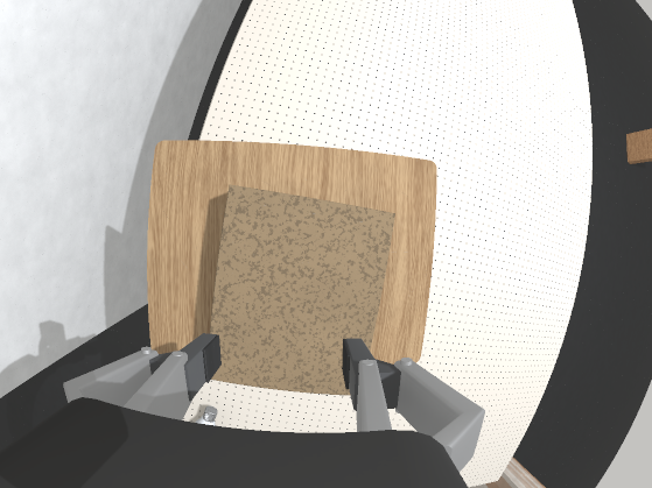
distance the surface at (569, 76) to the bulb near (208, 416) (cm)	85.3
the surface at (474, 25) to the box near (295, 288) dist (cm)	49.7
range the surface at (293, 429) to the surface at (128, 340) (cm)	117.2
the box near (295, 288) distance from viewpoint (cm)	31.5
